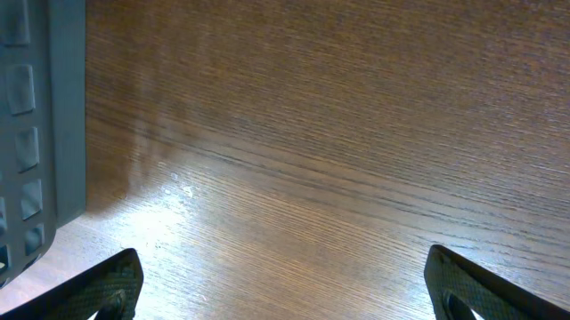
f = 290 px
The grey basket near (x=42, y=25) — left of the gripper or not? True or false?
true

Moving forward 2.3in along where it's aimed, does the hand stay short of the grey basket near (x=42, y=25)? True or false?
true

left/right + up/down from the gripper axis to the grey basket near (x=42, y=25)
left 5.1in; up 2.8in

